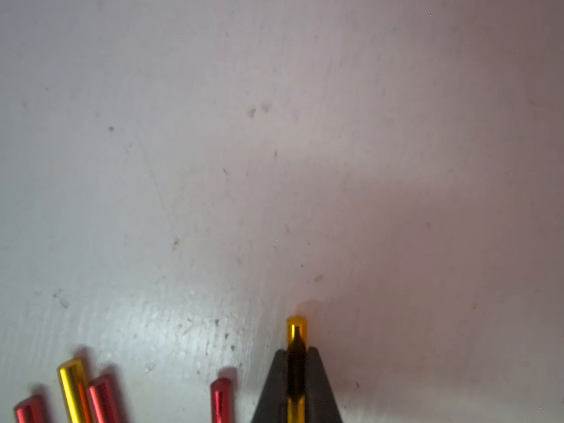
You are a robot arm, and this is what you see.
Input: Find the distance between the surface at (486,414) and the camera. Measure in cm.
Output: About 9.4 centimeters.
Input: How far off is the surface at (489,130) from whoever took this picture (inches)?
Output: Estimated at 3.5 inches.
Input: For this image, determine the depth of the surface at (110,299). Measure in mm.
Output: 106 millimeters, roughly.
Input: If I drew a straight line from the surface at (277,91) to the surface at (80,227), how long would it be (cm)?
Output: It comes to 9.1 centimeters.
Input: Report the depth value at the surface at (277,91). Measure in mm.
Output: Roughly 95 millimeters.
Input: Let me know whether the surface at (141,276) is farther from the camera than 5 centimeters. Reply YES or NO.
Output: YES.
